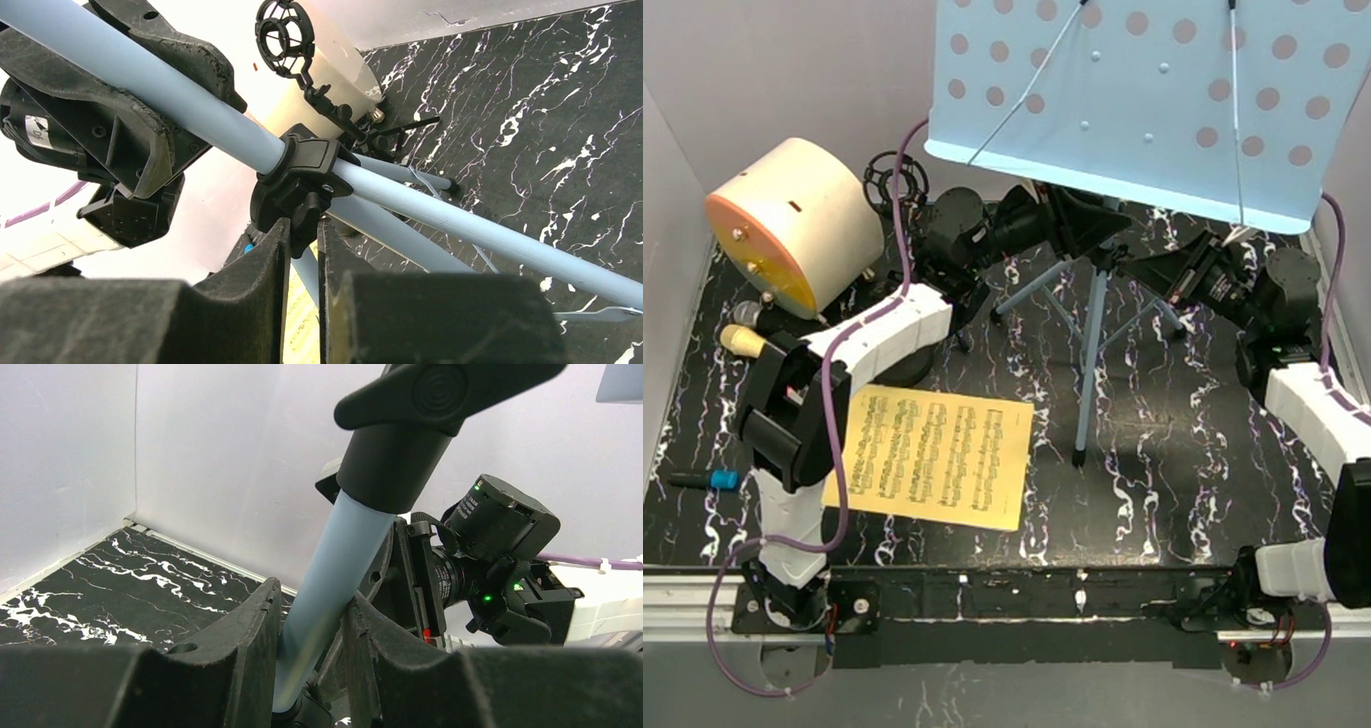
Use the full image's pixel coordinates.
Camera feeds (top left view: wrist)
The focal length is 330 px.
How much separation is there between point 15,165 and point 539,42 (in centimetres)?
94.9

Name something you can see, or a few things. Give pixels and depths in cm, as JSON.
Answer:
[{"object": "black collar", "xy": [300, 178], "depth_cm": 14.6}]

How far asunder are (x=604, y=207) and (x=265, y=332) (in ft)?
1.156

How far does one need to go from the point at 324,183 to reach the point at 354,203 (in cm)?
3.8

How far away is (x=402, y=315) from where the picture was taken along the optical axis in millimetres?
32

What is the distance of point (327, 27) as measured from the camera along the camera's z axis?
0.618 meters

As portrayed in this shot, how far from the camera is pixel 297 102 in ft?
1.817

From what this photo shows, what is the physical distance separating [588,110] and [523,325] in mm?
424

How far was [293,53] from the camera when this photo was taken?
1.363ft

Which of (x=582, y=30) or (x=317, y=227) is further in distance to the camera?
(x=582, y=30)

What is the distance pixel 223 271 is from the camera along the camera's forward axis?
85 millimetres

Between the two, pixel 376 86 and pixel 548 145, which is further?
pixel 376 86

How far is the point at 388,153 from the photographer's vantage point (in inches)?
22.28

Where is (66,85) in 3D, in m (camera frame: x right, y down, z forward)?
(-0.109, -0.043, 0.138)

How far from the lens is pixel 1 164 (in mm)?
646

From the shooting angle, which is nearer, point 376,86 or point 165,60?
point 165,60

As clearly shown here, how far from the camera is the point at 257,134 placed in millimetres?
145

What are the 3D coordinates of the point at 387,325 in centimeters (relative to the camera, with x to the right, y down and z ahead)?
(0.6, 1.3, 3.1)
